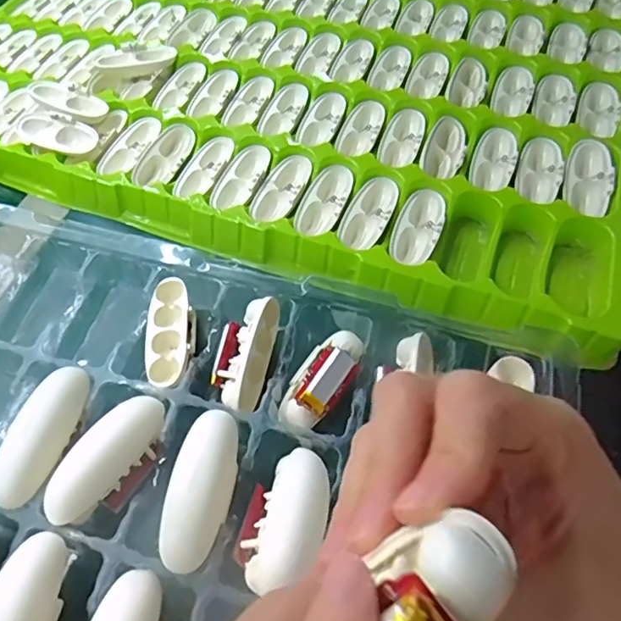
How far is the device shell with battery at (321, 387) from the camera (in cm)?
27.3
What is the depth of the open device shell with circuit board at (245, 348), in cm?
28.4
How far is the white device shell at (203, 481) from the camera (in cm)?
23.5
